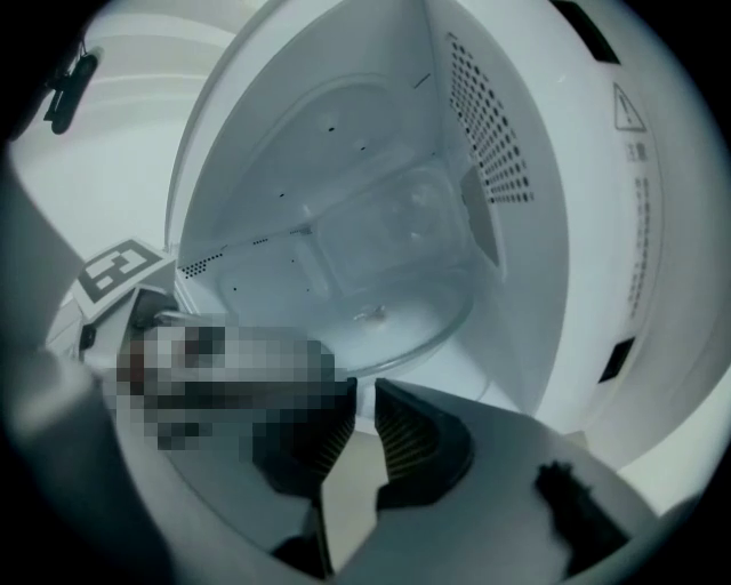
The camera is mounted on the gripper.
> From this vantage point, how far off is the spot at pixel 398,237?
Close to 295 mm.
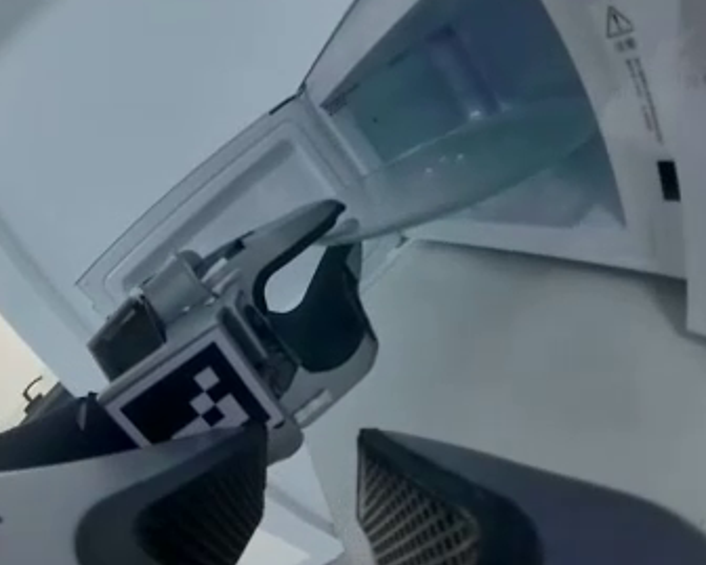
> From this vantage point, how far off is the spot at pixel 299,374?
Close to 150 mm.
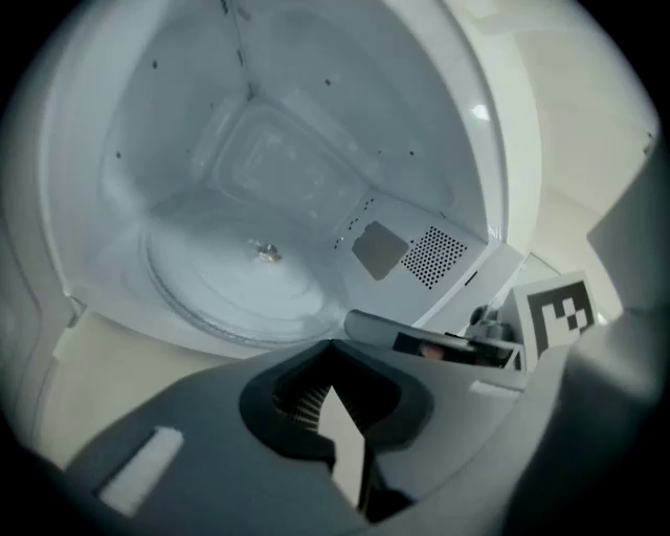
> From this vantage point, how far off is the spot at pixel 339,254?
Close to 306 mm.
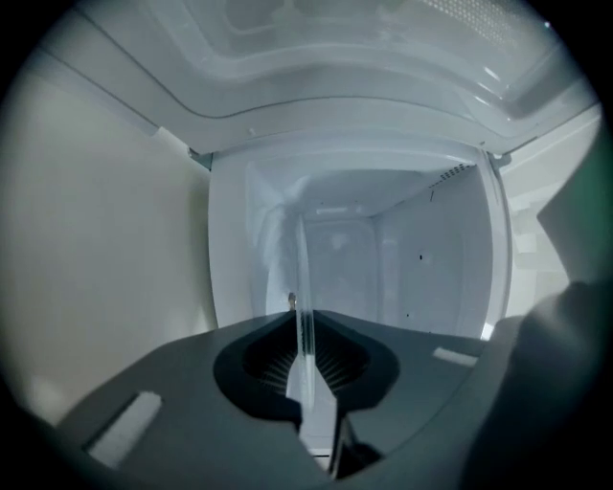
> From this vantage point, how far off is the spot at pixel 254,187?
Close to 95 mm.
